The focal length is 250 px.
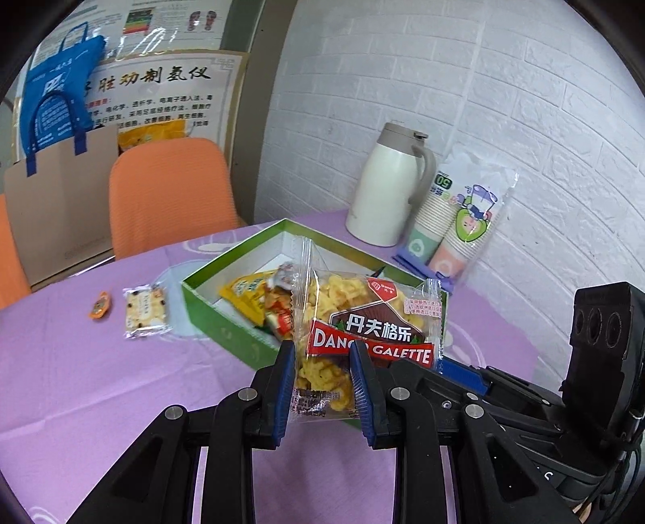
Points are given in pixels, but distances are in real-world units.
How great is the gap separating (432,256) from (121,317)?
1.772 feet

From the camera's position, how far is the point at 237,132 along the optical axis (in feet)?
2.77

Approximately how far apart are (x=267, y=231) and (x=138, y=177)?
436mm

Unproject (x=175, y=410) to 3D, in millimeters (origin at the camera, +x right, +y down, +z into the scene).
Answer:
(-50, 43, 66)

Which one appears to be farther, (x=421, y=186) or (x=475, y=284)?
(x=475, y=284)

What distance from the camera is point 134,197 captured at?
46.4cm

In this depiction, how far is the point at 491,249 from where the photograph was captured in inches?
16.59

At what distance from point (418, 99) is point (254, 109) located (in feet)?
2.26

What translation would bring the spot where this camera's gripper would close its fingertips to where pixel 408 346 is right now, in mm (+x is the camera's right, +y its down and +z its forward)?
(49, 1, 3)

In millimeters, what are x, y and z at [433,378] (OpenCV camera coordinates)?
(57, 50, 113)

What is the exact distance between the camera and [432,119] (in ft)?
1.36

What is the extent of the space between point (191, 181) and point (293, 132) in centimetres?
41.5

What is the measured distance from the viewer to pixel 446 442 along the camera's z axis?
0.06 meters

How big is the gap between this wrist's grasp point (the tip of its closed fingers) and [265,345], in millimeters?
96

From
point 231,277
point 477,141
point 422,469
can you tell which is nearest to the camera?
point 422,469

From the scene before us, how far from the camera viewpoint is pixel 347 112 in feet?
1.88

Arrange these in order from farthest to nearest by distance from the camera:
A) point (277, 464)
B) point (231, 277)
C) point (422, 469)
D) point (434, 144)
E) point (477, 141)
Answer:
1. point (434, 144)
2. point (477, 141)
3. point (231, 277)
4. point (277, 464)
5. point (422, 469)

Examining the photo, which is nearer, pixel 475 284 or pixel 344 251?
pixel 344 251

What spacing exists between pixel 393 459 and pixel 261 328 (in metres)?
0.21

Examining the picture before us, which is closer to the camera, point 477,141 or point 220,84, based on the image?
point 477,141

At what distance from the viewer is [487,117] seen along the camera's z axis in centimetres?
32.3

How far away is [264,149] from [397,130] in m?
0.72

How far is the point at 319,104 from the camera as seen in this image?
635 millimetres

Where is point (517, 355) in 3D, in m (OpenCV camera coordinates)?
(0.366, 0.137, 0.351)

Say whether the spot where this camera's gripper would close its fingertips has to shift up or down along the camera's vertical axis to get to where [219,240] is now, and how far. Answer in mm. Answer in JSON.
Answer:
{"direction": "up", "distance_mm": 111}

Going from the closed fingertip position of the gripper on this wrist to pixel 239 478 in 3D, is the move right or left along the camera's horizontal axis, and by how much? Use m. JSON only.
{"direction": "left", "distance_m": 0.020}

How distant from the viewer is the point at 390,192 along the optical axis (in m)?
0.45
